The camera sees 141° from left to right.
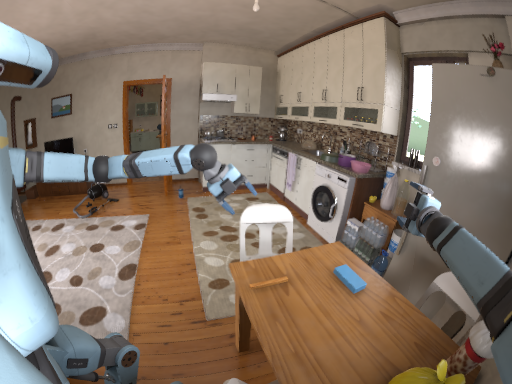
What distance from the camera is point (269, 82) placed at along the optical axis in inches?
153.17

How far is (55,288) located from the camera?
112.0 cm

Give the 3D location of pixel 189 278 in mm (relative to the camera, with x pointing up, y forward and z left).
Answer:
(-769, 1676, 591)

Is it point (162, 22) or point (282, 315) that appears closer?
point (282, 315)

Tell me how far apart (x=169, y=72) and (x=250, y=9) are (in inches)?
83.12

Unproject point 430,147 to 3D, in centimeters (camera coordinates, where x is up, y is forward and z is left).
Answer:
(31.5, 108.5, -123.5)

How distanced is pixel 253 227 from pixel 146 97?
24.860 feet

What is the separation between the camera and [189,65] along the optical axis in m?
3.411

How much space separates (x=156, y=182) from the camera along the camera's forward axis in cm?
403.7

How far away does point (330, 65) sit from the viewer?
7.757 feet

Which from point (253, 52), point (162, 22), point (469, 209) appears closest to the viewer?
point (469, 209)

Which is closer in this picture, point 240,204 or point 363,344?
point 363,344

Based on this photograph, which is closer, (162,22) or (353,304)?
(353,304)

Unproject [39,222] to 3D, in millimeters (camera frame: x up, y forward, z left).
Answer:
(-477, 1960, 3388)

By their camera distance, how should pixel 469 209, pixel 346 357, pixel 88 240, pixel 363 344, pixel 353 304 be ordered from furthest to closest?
pixel 88 240
pixel 469 209
pixel 353 304
pixel 363 344
pixel 346 357

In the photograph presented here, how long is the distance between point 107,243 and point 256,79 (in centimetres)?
358.0

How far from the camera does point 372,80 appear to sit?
5.855 feet

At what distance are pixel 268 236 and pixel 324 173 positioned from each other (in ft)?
4.298

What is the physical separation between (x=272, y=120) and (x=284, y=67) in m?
1.158

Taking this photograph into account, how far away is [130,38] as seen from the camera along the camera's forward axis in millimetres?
2458

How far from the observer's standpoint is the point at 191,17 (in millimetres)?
2114

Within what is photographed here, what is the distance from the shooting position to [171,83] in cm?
341.7

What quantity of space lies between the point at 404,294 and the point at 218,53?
4.536 m
